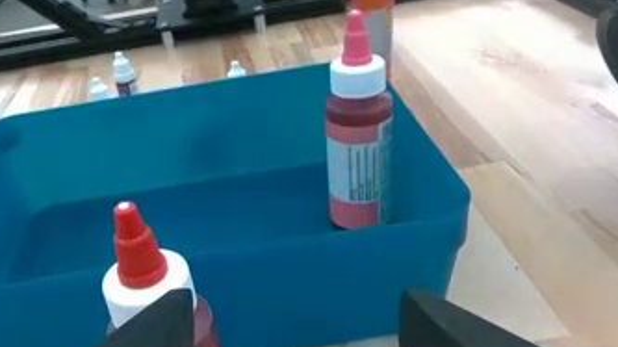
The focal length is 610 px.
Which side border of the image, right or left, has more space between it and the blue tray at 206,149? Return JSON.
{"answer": "right"}

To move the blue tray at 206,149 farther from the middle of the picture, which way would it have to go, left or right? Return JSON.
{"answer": "left"}

